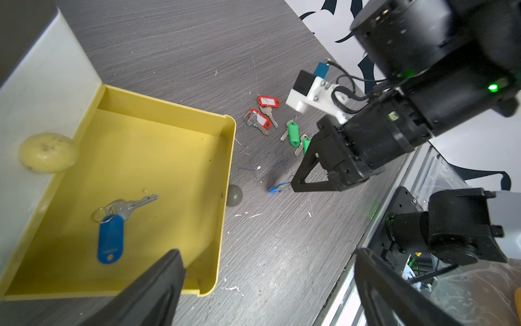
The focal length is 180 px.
**Measure the sideways offset of the yellow drawer at x=154, y=146 from the jaws. Reply in plain English.**
To line the gripper up with the yellow drawer at x=154, y=146, it needs to move 16.1cm to the left.

**how far sideways is the blue tag at x=111, y=229 from the tool tip
Reply in plain English.**
Relative to the jaws, the side-to-side position of the blue tag at x=111, y=229 is 17.9cm to the left.

**Forward distance along the tool axis, fingertips to the yellow drawer at x=154, y=146? Reply in plain English.**
Along the gripper's pointing direction, the yellow drawer at x=154, y=146 lies ahead of the fingertips by 17.9cm.

**Determine if the end effector, advanced 20cm along its pointing direction, would still be short of the blue tag at x=111, y=229. Write 1 for yes and 0 for no.**
0

